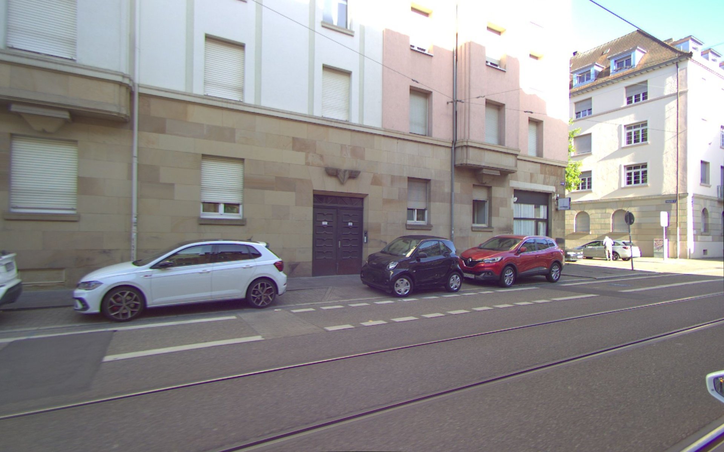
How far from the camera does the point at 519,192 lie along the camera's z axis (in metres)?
18.6

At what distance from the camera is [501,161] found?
16766 mm

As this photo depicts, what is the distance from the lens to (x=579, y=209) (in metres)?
34.6

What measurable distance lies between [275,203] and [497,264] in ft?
24.2

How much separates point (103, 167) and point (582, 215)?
36467 mm

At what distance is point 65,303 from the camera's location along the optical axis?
7.82m

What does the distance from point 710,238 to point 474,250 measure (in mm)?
30304

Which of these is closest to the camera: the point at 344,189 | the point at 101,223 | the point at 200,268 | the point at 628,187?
the point at 200,268

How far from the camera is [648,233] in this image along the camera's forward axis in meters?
29.5

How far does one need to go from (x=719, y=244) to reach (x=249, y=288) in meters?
39.6

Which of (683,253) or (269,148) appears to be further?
(683,253)

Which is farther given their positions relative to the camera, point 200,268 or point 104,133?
point 104,133

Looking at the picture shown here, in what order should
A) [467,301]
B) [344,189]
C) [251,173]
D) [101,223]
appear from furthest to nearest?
1. [344,189]
2. [251,173]
3. [101,223]
4. [467,301]

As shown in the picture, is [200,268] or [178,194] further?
[178,194]

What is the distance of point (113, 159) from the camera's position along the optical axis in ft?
32.5

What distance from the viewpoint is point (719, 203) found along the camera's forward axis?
31.0 meters

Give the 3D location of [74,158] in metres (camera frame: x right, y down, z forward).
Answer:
(-7.44, -1.73, 9.51)

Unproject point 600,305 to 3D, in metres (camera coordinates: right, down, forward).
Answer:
(5.17, 1.62, 8.14)

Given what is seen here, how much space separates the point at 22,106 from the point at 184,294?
19.9ft

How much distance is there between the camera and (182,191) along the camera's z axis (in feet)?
35.3

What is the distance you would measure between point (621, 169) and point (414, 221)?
2585 cm

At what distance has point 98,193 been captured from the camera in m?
9.74

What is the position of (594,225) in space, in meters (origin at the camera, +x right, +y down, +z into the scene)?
(20.44, -0.33, 33.11)
